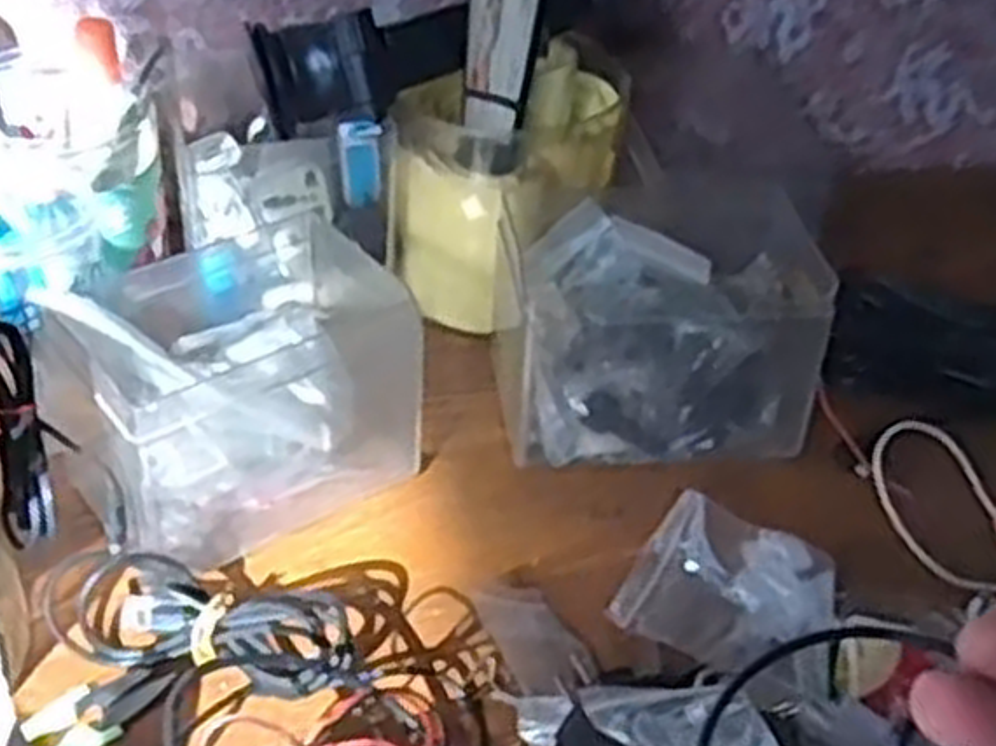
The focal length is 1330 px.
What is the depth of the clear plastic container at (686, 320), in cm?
62.4
